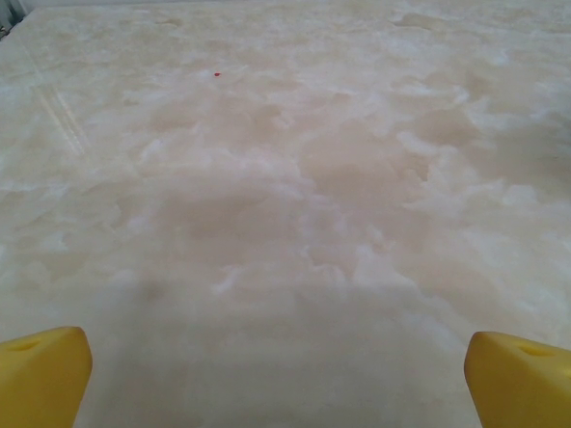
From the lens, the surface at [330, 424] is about 132 millimetres away.
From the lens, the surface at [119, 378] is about 143 millimetres away.
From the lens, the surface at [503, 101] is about 248 millimetres away.
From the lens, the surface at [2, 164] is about 223 millimetres away.
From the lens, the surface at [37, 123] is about 248 millimetres away.
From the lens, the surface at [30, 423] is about 73 millimetres away.
